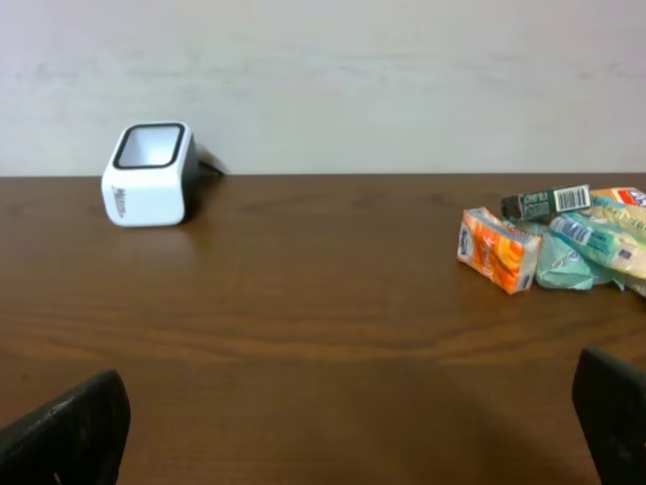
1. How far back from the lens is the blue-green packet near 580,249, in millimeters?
356 mm
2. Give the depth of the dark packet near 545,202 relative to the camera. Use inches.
15.1 in
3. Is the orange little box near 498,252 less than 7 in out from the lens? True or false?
False
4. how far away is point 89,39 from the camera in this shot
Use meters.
0.552 m
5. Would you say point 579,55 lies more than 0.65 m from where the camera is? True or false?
False
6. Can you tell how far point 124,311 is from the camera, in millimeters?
381 mm
